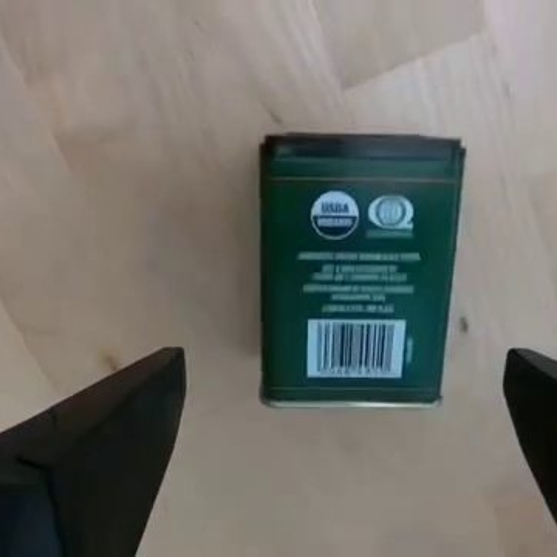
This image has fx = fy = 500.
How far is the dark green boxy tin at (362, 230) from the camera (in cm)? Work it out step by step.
True span ≈ 7.9 cm
Endpoints: (362, 135), (362, 404)
Span in pixels = 404 − 135 = 269 px
Depth = focal length × true span / span in pixels = 500 × 7.9 / 269 = 14.7 cm
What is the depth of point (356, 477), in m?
0.200
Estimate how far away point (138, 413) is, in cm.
8.2
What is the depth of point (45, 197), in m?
0.168
